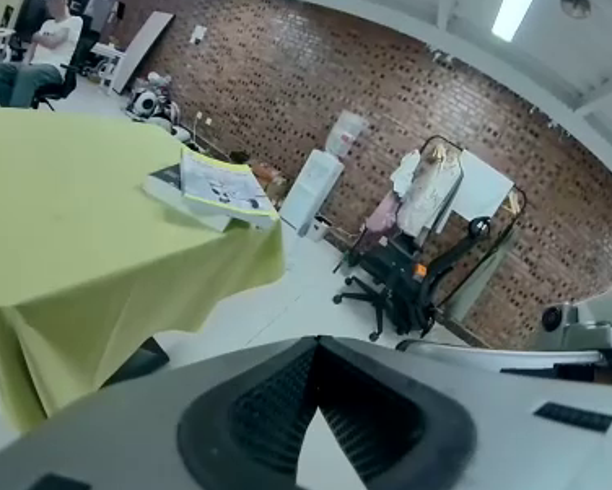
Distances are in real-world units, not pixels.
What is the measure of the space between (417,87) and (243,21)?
2.650 m

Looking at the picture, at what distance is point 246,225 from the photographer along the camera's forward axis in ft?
1.752

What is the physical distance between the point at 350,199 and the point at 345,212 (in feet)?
0.504

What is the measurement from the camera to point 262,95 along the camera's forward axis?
275.7cm

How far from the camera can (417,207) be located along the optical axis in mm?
1894

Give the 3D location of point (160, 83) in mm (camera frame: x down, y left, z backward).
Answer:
(-2566, 2405, -3180)

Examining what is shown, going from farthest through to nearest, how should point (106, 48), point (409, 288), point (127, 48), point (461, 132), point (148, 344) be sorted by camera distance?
1. point (127, 48)
2. point (106, 48)
3. point (461, 132)
4. point (409, 288)
5. point (148, 344)

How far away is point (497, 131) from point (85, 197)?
2.932m

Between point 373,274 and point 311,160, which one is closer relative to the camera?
point 373,274

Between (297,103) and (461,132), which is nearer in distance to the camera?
(461,132)

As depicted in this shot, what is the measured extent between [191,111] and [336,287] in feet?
10.825

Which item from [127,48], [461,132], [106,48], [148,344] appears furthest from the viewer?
[127,48]

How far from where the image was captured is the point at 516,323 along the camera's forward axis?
2179 mm

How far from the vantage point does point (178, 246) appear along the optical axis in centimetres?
36.5

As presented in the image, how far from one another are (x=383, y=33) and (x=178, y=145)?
2767mm

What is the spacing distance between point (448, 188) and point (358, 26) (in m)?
2.169

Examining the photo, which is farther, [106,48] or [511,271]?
[106,48]

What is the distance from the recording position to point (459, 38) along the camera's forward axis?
1800mm

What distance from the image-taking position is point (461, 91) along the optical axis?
194.6cm

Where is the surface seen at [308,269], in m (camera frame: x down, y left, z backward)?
(0.204, -0.020, -2.043)

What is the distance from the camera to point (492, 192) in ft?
5.645

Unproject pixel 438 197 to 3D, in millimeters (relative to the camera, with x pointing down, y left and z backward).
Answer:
(-356, -1038, -1760)

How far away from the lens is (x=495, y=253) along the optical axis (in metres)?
1.797
